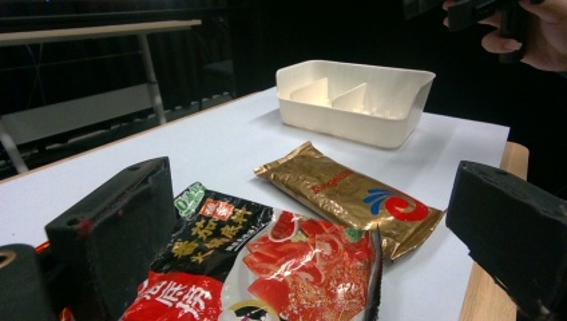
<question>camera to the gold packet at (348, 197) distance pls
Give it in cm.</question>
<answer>Approx. 29.7 centimetres</answer>
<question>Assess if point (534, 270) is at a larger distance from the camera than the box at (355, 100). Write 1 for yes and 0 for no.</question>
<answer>0</answer>
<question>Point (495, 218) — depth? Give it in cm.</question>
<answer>Approx. 7.4 centimetres</answer>
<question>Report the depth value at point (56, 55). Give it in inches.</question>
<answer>Approx. 60.7 inches</answer>
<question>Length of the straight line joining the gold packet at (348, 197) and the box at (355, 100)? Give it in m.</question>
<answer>Approx. 0.272 metres</answer>
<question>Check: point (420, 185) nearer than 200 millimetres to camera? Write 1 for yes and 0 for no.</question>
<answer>0</answer>
